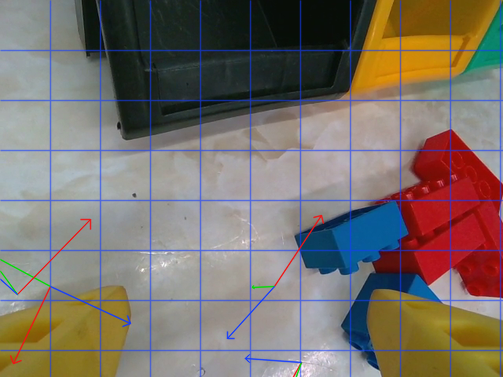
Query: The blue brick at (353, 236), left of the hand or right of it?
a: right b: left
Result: a
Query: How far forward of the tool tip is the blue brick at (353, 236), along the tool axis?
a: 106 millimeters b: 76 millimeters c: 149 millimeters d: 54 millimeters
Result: d
